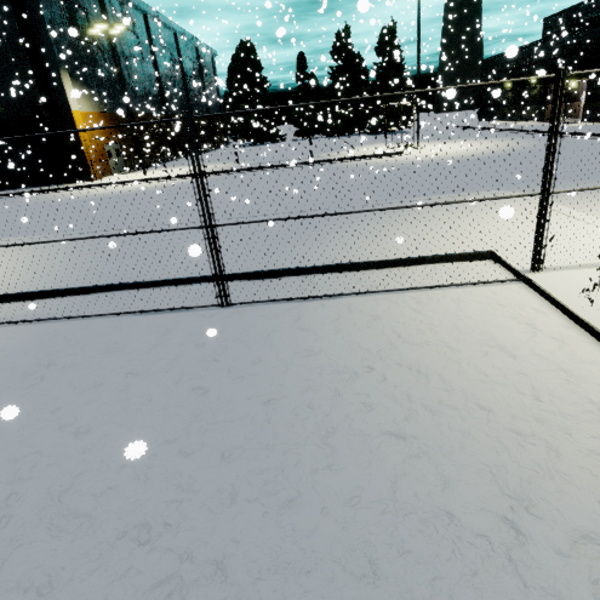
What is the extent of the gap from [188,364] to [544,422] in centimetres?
409

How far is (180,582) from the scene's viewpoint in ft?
9.02

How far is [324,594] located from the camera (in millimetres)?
2570

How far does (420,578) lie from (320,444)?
1.35 metres

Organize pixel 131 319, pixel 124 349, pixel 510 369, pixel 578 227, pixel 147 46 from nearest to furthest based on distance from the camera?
pixel 510 369
pixel 124 349
pixel 131 319
pixel 578 227
pixel 147 46

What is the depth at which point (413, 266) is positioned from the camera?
24.8ft

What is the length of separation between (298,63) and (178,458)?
60.8m

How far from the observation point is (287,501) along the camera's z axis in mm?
3209

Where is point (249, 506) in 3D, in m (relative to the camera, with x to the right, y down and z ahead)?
(-0.41, 1.66, 3.23)

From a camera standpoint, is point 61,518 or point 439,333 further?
point 439,333

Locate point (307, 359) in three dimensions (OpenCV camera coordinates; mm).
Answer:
(95, 749, 4998)

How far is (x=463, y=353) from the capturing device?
4727 millimetres

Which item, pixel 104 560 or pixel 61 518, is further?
pixel 61 518

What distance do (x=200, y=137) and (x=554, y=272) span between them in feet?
202

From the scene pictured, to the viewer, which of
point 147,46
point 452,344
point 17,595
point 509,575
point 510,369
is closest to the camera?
point 509,575

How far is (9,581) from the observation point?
2897 mm

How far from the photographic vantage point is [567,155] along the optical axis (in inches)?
725

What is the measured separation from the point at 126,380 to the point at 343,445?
2.97 m

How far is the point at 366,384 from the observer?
14.5 ft

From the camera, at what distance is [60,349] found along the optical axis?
599 centimetres

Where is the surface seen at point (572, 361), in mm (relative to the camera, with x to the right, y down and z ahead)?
(3075, 689, 4362)

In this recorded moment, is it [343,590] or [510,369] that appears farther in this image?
[510,369]

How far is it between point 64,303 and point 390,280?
6321 millimetres
